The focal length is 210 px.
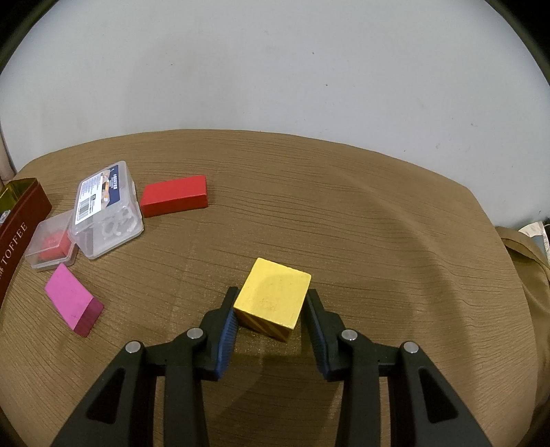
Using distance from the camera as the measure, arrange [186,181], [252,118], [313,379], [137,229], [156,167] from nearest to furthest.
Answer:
[313,379] < [137,229] < [186,181] < [156,167] < [252,118]

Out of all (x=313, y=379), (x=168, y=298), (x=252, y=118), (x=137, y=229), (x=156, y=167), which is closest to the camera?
(x=313, y=379)

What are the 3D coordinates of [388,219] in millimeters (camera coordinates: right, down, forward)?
(109, -13, 176)

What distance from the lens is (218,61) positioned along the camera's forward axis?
210 millimetres

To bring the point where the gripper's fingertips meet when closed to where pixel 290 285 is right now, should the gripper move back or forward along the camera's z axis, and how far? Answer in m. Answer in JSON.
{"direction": "back", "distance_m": 0.031}

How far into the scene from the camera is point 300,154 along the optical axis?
0.237m

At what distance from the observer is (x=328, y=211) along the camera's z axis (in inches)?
6.95

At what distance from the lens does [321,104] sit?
9.79 inches

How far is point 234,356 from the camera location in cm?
9.9

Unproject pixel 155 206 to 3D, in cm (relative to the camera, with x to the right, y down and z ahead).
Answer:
(-9.4, -2.2, 15.3)

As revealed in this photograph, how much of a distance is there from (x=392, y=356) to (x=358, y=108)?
299 millimetres

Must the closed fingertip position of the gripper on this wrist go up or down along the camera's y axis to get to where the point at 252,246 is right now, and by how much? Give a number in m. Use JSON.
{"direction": "up", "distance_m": 0.027}

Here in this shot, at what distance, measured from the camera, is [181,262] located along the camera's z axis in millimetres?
134

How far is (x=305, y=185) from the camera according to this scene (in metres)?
0.197

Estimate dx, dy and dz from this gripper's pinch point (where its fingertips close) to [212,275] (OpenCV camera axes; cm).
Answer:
(-3.9, -0.9, 0.1)

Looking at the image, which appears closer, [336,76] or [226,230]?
[226,230]

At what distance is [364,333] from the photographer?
0.110 m

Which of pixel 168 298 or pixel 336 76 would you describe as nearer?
pixel 168 298

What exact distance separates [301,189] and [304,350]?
140 mm

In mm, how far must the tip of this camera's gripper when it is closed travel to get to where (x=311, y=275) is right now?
28

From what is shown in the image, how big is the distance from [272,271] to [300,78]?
0.260m

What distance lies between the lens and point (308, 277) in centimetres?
10.1

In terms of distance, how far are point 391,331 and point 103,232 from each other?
0.213m

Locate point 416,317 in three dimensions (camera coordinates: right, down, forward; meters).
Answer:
(0.103, 0.060, 0.115)

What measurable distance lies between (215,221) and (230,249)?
0.031m

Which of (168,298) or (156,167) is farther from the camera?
(156,167)

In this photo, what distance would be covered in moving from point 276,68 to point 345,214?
0.214 meters
